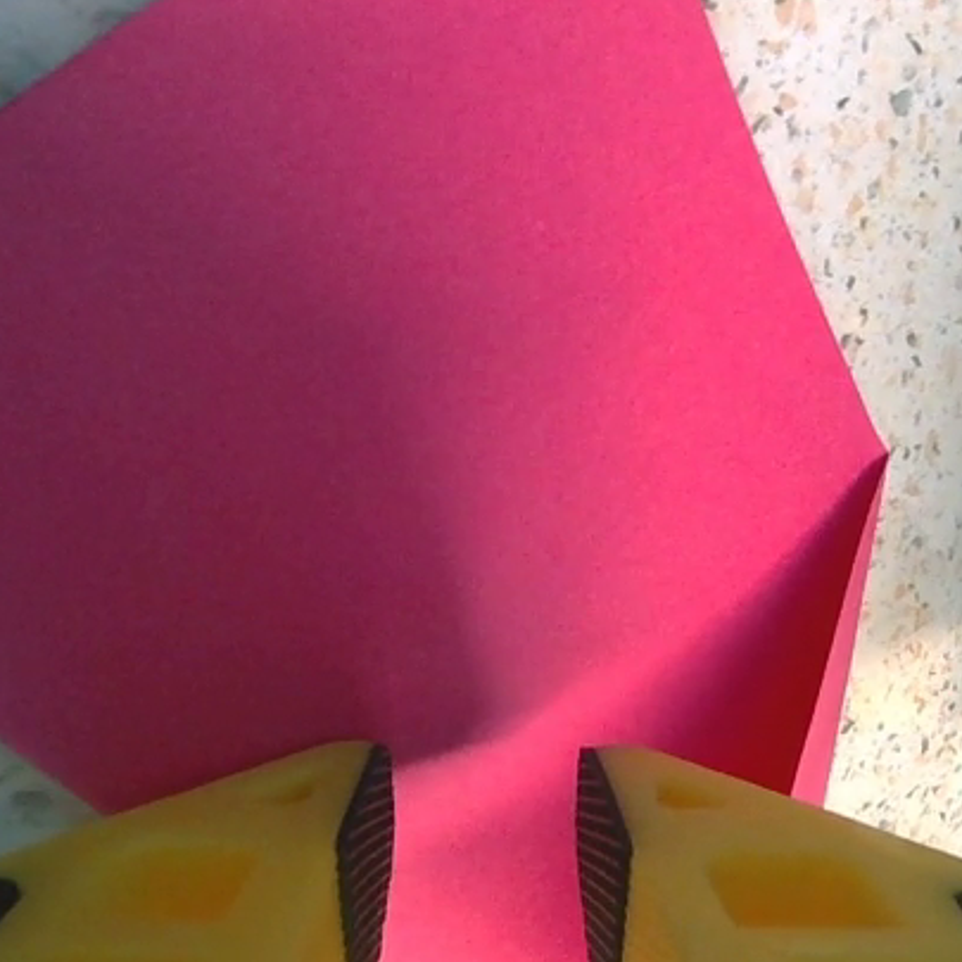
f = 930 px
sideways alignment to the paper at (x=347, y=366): 0.013 m left.
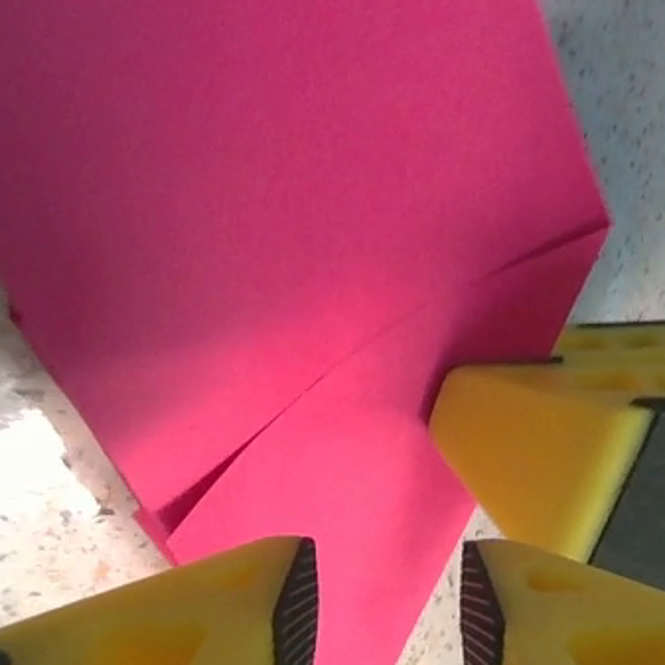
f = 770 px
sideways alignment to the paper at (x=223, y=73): 0.024 m left.
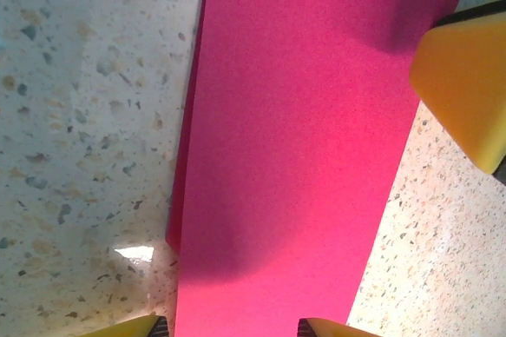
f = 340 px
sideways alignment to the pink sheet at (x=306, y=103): 0.021 m right.
